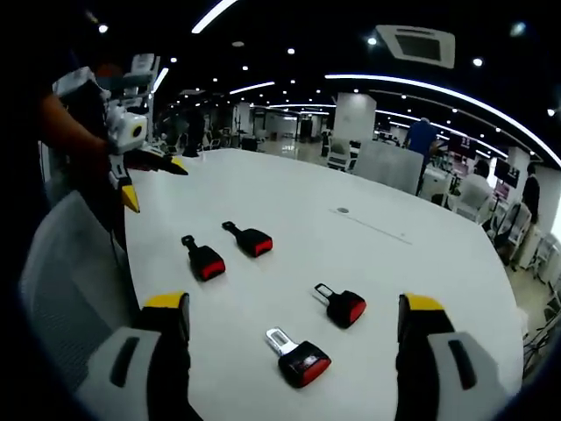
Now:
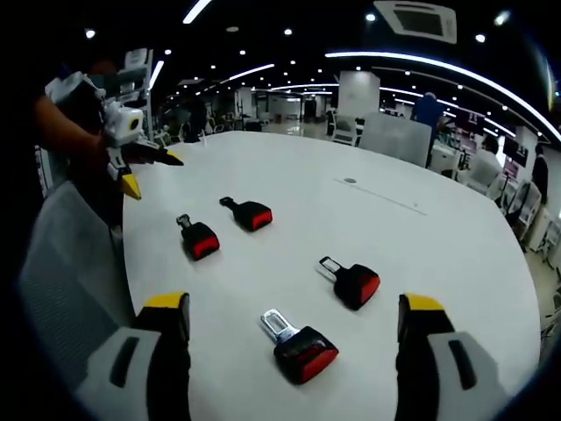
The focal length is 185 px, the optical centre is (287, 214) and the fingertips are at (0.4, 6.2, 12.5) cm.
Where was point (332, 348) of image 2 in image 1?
[326, 358]
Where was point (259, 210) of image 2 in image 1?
[260, 238]
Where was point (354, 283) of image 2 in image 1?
[344, 307]
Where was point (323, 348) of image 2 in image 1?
[319, 358]
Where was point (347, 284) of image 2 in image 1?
[338, 307]
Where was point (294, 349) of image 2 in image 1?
[295, 359]
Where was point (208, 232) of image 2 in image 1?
[214, 256]
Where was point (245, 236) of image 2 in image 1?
[248, 261]
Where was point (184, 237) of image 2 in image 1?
[191, 258]
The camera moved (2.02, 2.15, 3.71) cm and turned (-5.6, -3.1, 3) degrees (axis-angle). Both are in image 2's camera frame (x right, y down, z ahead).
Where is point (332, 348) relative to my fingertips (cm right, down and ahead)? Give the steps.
In image 1: (326, 358)
Lens distortion: too large to triangulate
Estimated depth ≈ 13.3 cm
Right of the camera ≈ 4.1 cm
Down from the camera ≈ 12.3 cm
Offset = (right, down, depth) − fingertips = (4.1, 12.3, 13.3) − (0.4, 6.2, 12.5) = (3.7, 6.1, 0.8) cm
Would the fingertips close on that exact spot? no
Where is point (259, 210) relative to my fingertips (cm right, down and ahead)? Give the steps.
In image 1: (260, 238)
Lens distortion: too large to triangulate
Estimated depth ≈ 33.0 cm
Right of the camera = (x − centre x) × depth / focal length = (259 − 287) × 33.0 / 185 = -5.0 cm
Down from the camera = (y − centre y) × depth / focal length = (210 − 214) × 33.0 / 185 = -0.7 cm
Offset = (right, down, depth) − fingertips = (-5.0, -0.7, 33.0) − (0.4, 6.2, 12.5) = (-5.4, -6.9, 20.5) cm
Would the fingertips close on that exact spot? no
